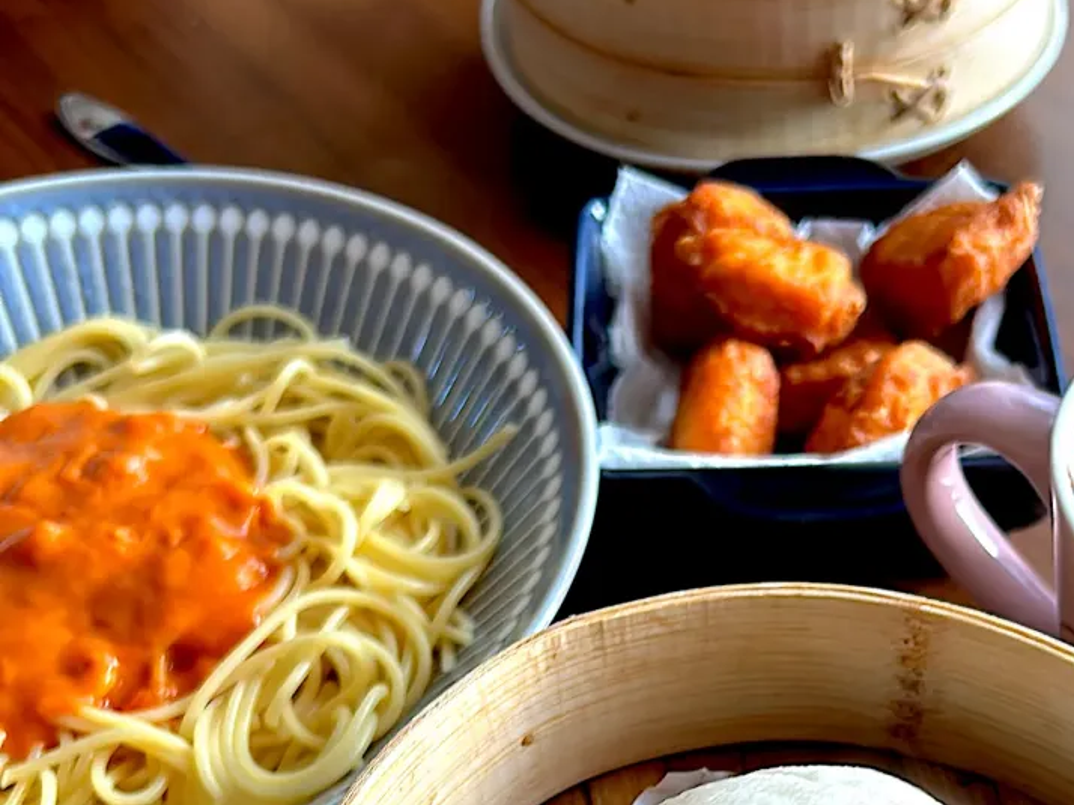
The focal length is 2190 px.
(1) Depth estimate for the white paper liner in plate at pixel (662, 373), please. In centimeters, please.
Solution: around 58.2 cm
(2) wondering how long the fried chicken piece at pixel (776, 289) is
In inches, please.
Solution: around 2.0 in
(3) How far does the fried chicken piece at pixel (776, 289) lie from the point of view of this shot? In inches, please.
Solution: around 22.1 in
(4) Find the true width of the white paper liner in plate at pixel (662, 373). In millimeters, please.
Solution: around 104 mm
